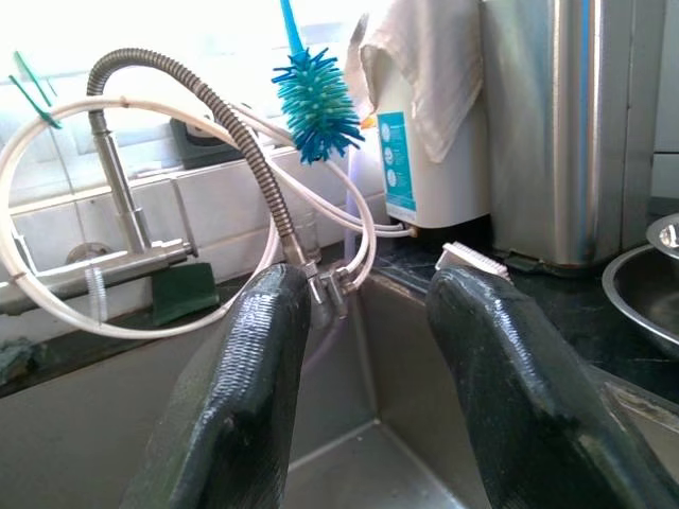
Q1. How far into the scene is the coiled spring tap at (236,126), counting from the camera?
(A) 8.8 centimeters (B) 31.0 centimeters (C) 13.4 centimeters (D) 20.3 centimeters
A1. B

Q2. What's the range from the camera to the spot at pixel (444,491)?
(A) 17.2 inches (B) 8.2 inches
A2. A

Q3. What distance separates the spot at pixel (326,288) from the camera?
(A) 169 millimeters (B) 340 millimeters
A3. B

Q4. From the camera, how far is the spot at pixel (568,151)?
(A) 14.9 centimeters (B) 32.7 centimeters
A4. B

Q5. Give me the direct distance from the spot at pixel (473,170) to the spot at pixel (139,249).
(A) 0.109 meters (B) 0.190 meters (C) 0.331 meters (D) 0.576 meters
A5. C

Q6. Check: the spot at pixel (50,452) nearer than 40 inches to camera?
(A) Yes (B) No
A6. A

